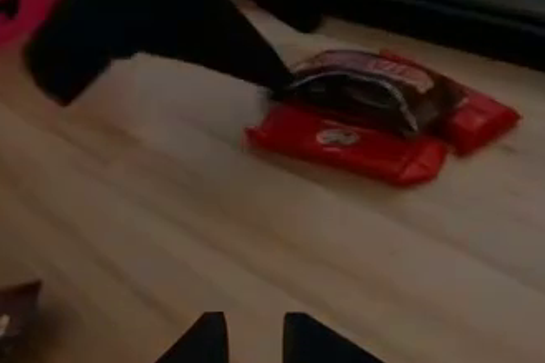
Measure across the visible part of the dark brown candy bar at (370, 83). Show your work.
Actual span ~ 3.5 cm
Edge pixels: (359, 123), (379, 55)
Span in the image = sqrt((379 - 359)**2 + (123 - 55)**2) = 71 px
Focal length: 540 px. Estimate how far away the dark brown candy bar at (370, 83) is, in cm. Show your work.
Distance from the camera = focal length * actual span / span in the image = 540 * 3.5 / 71 = 26.6 cm
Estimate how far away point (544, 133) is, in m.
0.247
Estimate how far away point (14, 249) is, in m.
0.258
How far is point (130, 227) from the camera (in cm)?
25.4
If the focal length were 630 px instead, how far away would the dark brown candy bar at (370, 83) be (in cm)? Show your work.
Distance from the camera = focal length * actual span / span in the image = 630 * 3.5 / 71 = 31.1 cm
